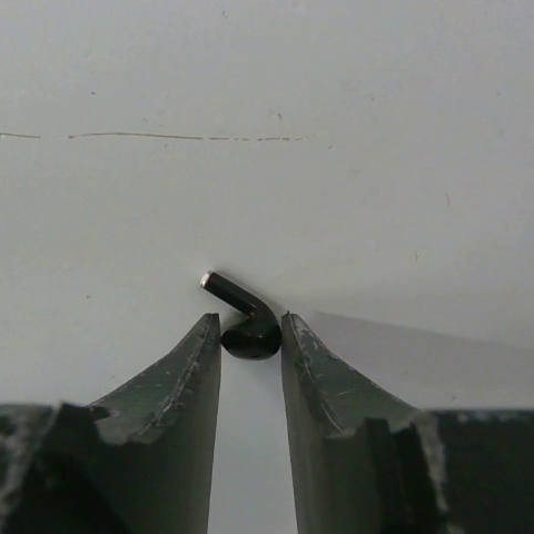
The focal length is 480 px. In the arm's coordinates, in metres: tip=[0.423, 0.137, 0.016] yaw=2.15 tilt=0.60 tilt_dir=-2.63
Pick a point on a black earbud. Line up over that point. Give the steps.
Black earbud: at (253, 338)
Going straight down, the gripper lands at: (250, 324)
Offset right in the picture ≈ 0.000 m
Offset up in the picture ≈ -0.004 m
Picture right, in the arm's axes = (cos(yaw), sin(yaw)) = (cos(2.15), sin(2.15)) = (-0.547, 0.837)
Picture up, in the arm's axes = (-sin(yaw), cos(yaw)) = (-0.837, -0.547)
Move = offset right × picture right + offset up × picture up = 0.000 × (-0.547, 0.837) + (-0.004) × (-0.837, -0.547) = (0.003, 0.002) m
Target = tip + move = (0.423, 0.137) + (0.003, 0.002) = (0.426, 0.139) m
Distance to move = √(0.003² + 0.002²) = 0.004 m
Lined up before the move (within 0.02 m)? 0.004 < 0.02, so yes
